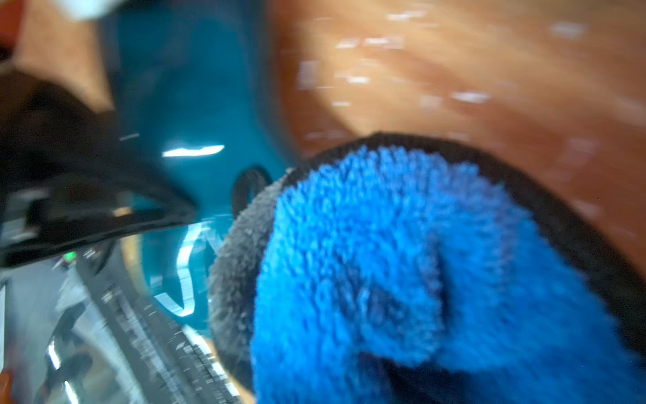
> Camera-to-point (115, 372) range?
The depth is 27.7 centimeters.
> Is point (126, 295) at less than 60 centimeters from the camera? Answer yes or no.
Yes
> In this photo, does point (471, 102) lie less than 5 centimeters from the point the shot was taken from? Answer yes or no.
No
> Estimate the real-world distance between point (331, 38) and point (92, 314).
I'd say 41.3 centimeters.
